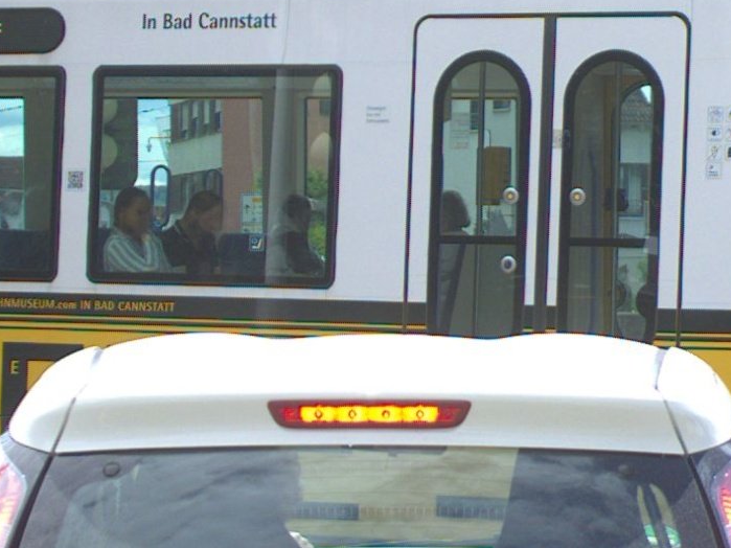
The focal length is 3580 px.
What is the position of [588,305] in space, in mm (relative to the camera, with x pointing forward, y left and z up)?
(18306, -1141, -160)

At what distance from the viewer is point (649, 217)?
18.3 m

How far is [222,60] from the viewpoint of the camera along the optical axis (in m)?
19.4

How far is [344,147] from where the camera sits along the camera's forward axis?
1909 cm

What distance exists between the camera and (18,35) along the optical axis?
1991 cm

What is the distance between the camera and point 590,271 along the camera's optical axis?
18291 mm

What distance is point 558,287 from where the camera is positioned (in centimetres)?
2128

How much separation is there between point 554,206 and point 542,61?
9.12ft

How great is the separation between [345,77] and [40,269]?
2.14 meters

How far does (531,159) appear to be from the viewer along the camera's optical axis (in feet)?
69.0

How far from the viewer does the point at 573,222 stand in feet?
69.2

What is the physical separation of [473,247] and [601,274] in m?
0.77

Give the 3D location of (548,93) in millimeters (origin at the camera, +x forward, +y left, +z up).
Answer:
(21069, -1074, 1051)

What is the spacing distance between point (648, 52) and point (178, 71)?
2.75 m

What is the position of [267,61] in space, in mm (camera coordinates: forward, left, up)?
(19268, 523, 1134)

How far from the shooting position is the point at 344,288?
62.4 feet

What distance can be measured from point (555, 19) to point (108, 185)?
353 centimetres

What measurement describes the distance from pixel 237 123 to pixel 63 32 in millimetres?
2455
